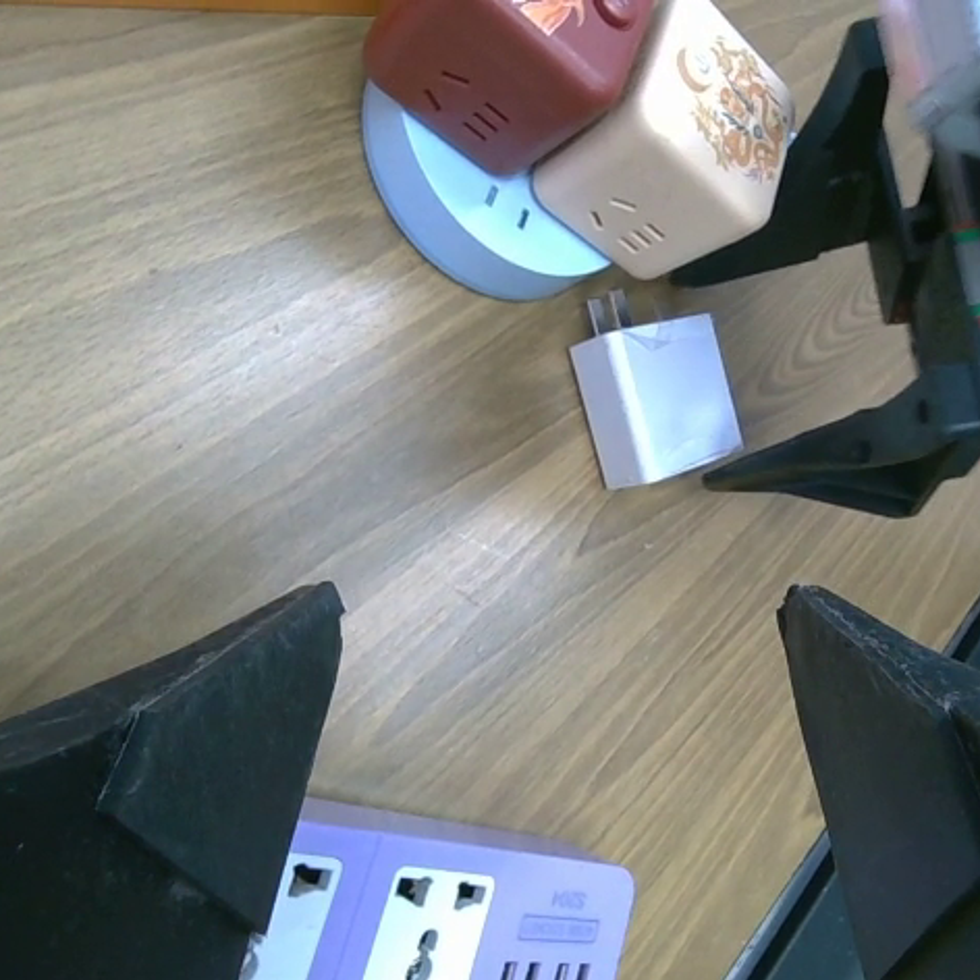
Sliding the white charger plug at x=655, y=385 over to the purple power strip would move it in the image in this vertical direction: down.
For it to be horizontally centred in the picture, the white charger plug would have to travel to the left.
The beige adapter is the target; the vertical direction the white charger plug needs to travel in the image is up.
